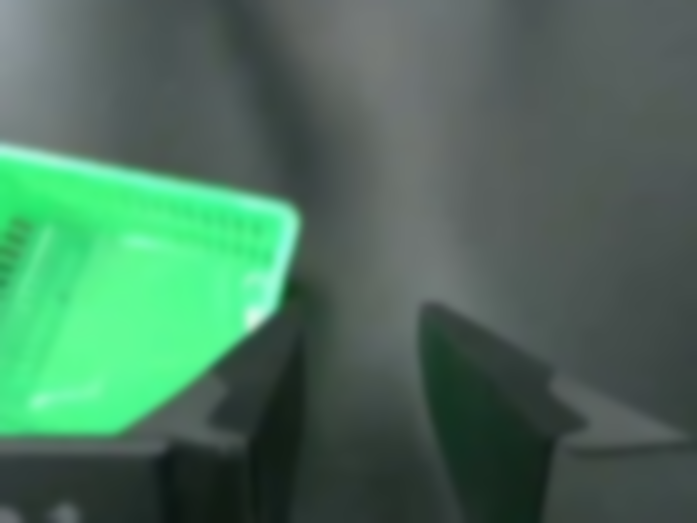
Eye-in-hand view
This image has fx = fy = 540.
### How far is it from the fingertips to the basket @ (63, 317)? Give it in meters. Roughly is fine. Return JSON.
{"estimate_m": 0.19}

